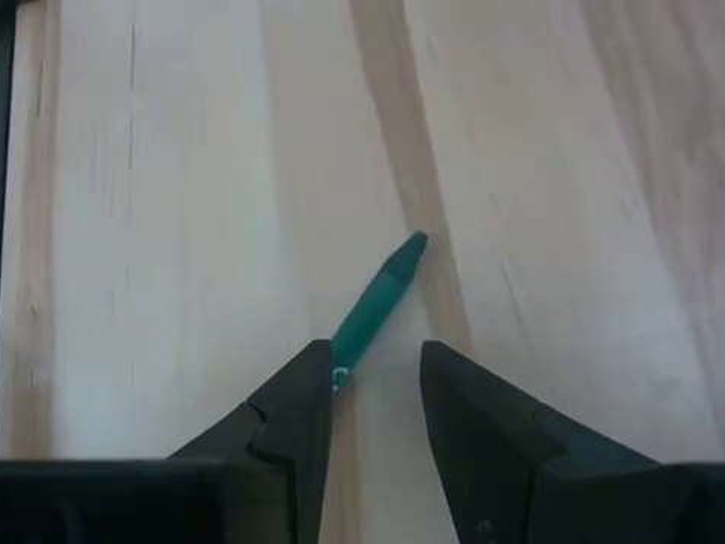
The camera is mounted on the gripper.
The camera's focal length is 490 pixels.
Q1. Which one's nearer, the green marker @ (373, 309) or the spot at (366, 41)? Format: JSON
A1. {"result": "green marker @ (373, 309)"}

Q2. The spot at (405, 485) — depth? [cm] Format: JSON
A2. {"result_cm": 10.9}

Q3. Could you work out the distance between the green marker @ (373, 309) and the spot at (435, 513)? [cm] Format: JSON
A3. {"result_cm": 4.6}

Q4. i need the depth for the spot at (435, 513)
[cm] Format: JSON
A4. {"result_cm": 10.7}

